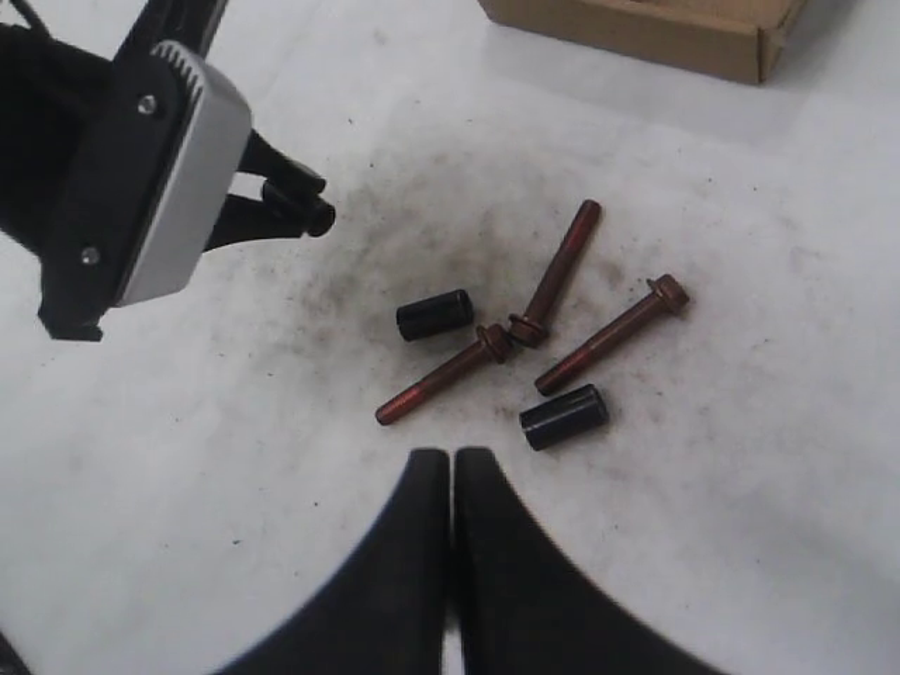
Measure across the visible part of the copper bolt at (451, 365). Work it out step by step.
True span: about 6.6 cm
Edges: (391, 399), (507, 335)
Apparent span = sqrt((507 - 391)^2 + (399 - 335)^2) = 132 px
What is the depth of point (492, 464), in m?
0.109
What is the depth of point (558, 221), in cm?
33.3
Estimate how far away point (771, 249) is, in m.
0.291
